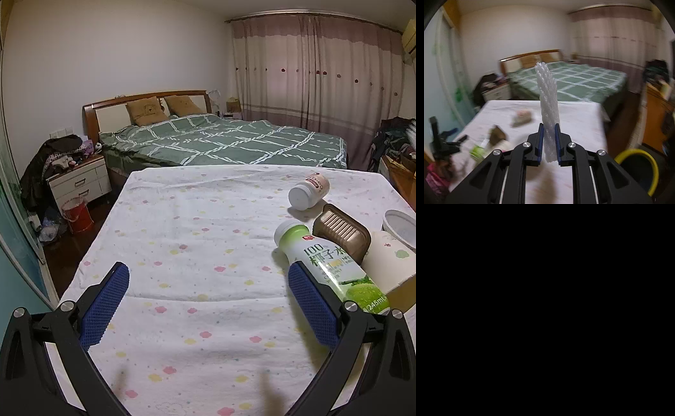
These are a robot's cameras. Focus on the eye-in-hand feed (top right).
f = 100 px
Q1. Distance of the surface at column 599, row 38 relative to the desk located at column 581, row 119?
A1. Straight line: 3.02m.

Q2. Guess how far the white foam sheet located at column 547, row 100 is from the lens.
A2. Depth: 0.12m.

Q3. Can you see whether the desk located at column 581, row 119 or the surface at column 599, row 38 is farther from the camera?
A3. The surface at column 599, row 38, by depth.

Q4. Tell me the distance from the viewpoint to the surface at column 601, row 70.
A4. Roughly 1.67m from the viewpoint.

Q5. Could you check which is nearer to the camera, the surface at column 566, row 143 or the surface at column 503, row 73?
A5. It's the surface at column 566, row 143.

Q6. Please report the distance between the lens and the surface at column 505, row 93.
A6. I'd estimate 1.96m.

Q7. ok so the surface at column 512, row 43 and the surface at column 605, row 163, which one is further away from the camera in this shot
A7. The surface at column 512, row 43 is further.

